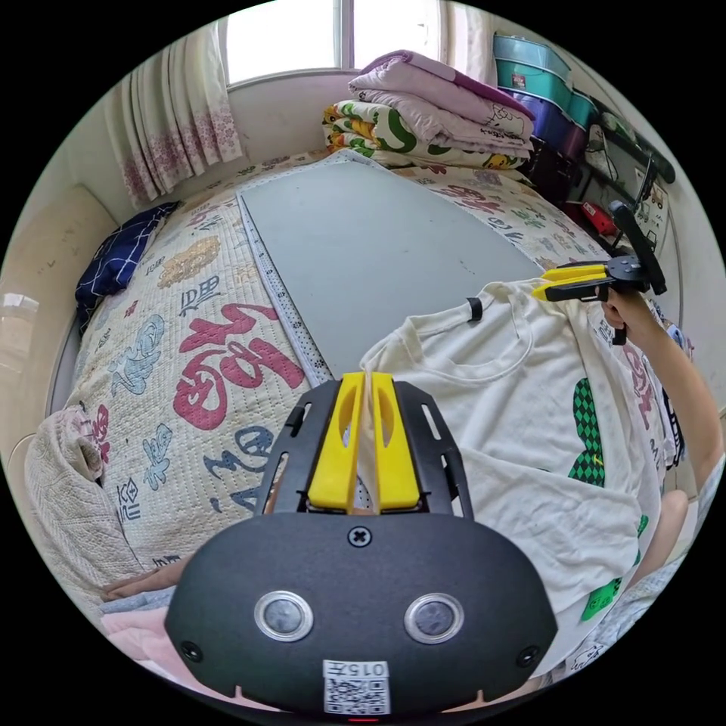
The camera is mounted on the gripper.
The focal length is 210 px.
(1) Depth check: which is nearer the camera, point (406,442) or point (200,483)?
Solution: point (406,442)
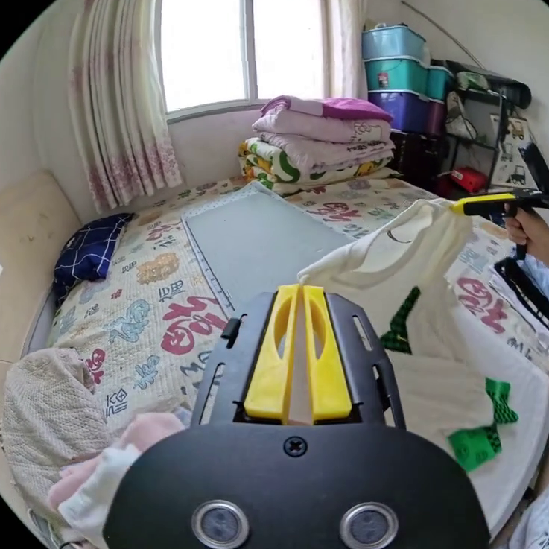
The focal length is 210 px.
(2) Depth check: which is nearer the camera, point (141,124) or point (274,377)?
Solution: point (274,377)
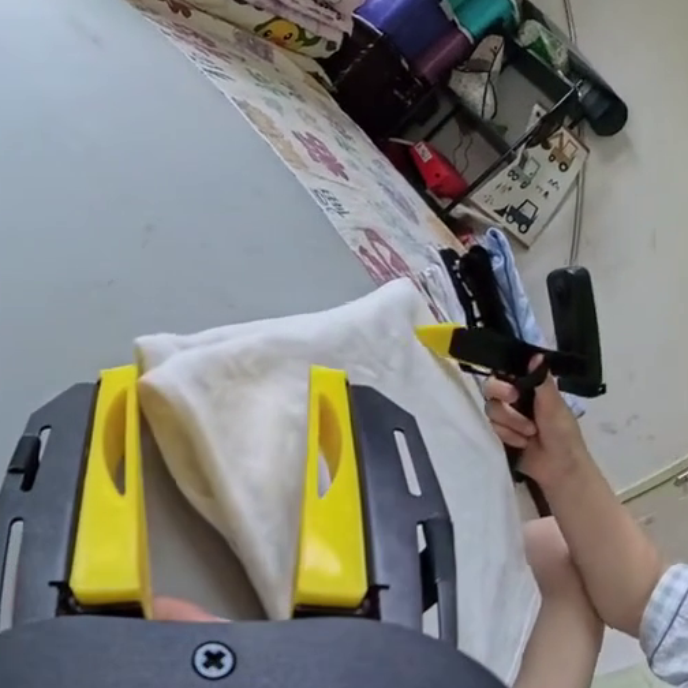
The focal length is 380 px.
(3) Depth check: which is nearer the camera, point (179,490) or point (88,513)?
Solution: point (88,513)
